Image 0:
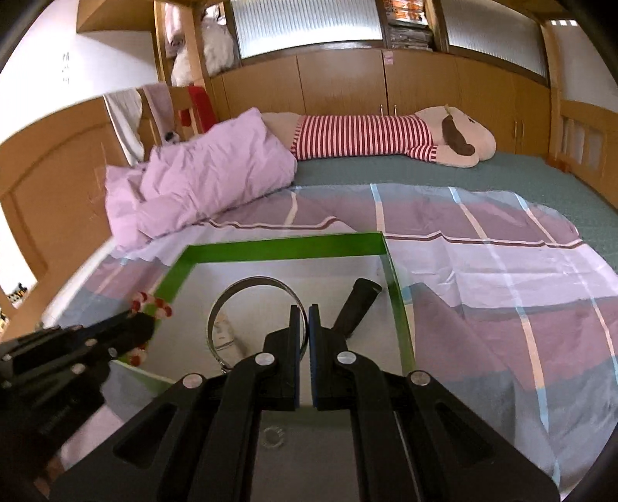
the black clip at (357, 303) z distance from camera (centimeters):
25.9
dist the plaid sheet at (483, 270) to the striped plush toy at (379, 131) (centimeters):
67.2
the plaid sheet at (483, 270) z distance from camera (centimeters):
28.4
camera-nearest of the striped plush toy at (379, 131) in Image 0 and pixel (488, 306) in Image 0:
pixel (488, 306) in Image 0
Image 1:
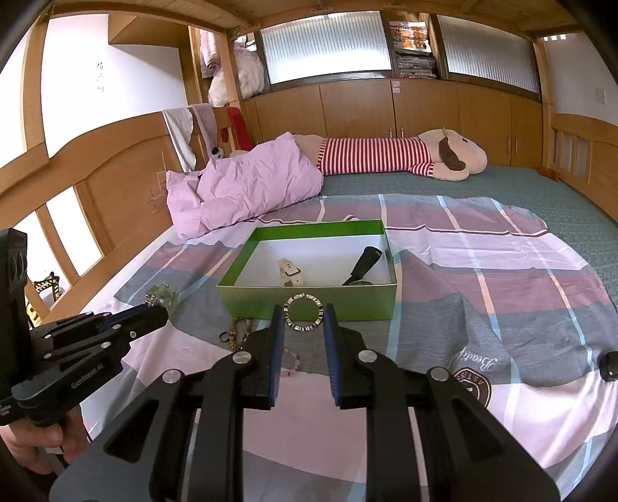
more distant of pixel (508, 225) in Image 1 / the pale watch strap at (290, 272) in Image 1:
pixel (508, 225) in Image 1
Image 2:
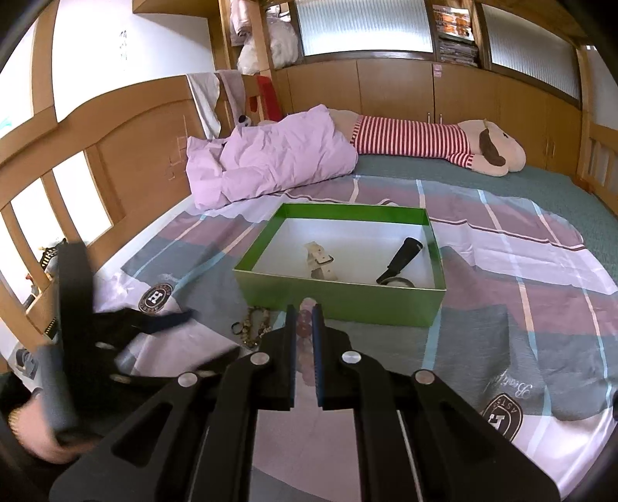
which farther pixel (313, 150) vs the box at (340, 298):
pixel (313, 150)
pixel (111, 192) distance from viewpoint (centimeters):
46.4
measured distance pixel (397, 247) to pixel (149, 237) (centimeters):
65.1
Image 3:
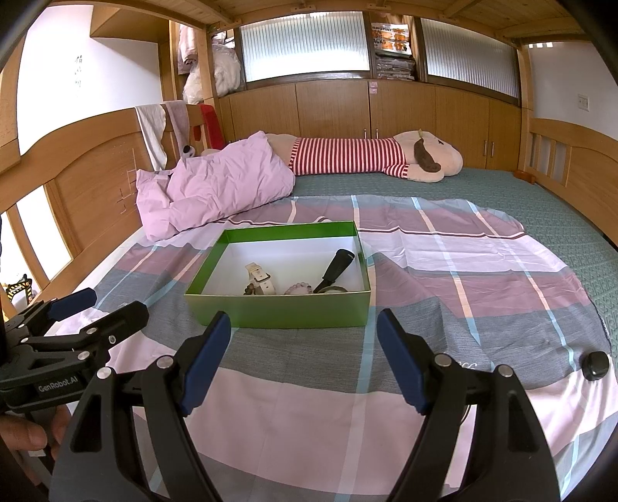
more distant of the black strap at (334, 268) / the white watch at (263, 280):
black strap
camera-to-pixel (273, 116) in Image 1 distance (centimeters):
119.6
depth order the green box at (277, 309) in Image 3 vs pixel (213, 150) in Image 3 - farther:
pixel (213, 150) in Image 3
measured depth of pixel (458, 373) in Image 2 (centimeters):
21.1
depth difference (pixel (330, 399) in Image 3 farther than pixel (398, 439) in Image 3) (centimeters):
6.1
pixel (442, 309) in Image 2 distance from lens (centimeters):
29.3
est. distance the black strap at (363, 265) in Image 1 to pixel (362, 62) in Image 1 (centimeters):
122.2
